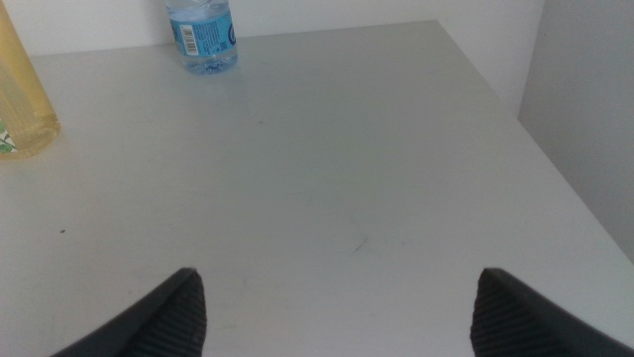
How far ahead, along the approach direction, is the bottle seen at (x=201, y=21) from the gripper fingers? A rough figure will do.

Estimated 41cm.

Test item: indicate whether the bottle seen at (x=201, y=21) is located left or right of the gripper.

Left, no doubt.

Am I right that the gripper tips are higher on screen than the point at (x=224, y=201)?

No.

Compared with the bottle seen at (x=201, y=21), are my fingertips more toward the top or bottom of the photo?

The fingertips are nearer the bottom of the photo than the bottle seen at (x=201, y=21).

